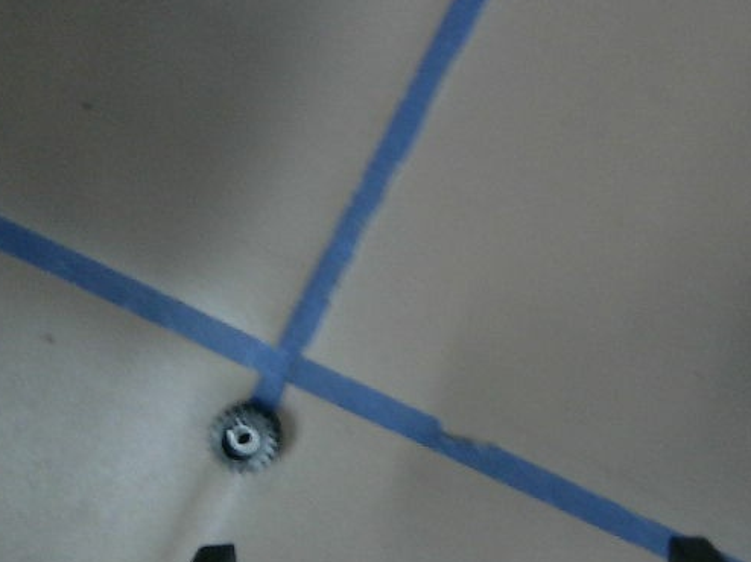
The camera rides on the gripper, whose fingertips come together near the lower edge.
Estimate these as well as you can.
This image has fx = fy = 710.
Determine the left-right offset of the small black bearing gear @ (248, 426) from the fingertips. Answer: left 5.9 cm
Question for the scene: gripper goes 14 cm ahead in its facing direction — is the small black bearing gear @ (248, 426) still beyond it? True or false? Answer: false
